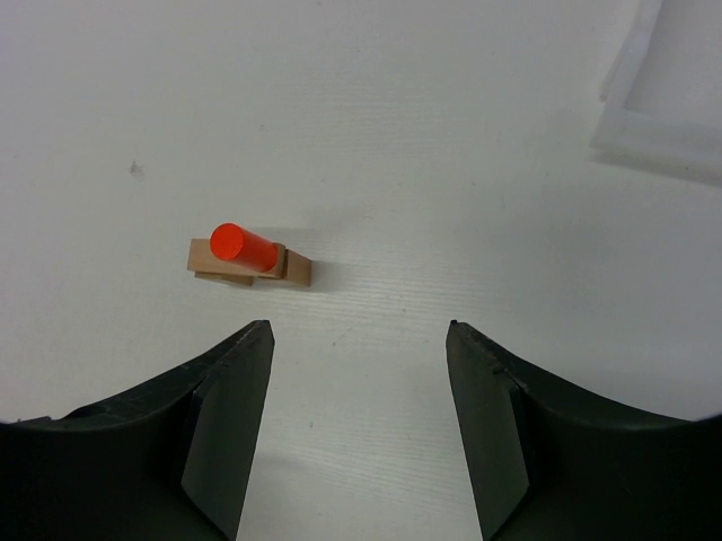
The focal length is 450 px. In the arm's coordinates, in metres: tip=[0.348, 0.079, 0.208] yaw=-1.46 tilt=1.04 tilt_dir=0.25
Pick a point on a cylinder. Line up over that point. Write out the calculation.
Cylinder: pixel (234, 245)
Going straight down, the gripper lands at: (425, 338)
Offset right in the image ≈ -0.104 m
Offset up in the image ≈ 0.057 m
Image right, in the arm's axes = (cos(yaw), sin(yaw)) = (cos(-1.46), sin(-1.46)) = (0.111, -0.994)
Image up, in the arm's axes = (-sin(yaw), cos(yaw)) = (0.994, 0.111)
Move = offset right × image right + offset up × image up = -0.104 × (0.111, -0.994) + 0.057 × (0.994, 0.111) = (0.045, 0.110) m
Goal = tip + move = (0.348, 0.079) + (0.045, 0.110) = (0.393, 0.189) m
Length of the move = √(0.045² + 0.110²) = 0.119 m
Lined up to begin with (within 0.02 m)? 0.119 ≥ 0.02, so no
